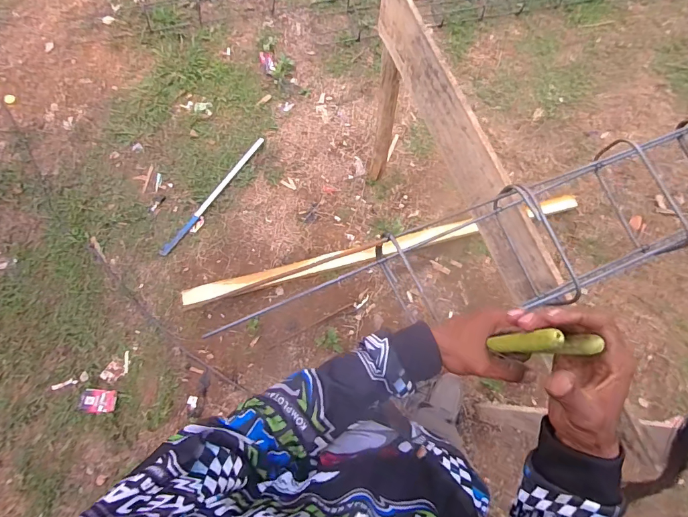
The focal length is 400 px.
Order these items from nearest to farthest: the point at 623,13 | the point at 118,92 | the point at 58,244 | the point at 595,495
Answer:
the point at 595,495 < the point at 58,244 < the point at 118,92 < the point at 623,13

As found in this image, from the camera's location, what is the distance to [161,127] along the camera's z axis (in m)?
1.636

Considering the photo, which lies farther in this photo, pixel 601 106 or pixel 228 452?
pixel 601 106

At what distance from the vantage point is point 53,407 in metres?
1.317

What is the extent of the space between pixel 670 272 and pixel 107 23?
2.575m

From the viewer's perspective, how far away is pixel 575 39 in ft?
5.938

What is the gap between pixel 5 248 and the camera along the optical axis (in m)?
1.456

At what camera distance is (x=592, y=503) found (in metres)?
0.333

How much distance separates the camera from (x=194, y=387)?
1.346m

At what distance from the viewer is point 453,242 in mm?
1510

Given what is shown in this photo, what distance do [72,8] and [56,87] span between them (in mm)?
375

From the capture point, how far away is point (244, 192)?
156.2 centimetres

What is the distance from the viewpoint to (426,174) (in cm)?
161.4

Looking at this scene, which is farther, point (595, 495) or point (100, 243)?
point (100, 243)

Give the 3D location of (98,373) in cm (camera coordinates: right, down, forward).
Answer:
(-84.2, 39.4, 135.7)

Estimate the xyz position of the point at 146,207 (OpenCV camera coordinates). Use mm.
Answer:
(-762, -198, 1529)

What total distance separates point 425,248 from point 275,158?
714 millimetres

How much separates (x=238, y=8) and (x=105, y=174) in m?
0.951

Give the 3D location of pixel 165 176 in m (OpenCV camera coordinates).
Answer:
(-0.712, -0.326, 1.583)

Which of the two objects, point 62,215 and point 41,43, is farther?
point 41,43

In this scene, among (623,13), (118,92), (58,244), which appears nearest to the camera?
(58,244)

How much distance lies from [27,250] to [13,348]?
36.0cm

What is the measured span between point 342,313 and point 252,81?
3.560 feet
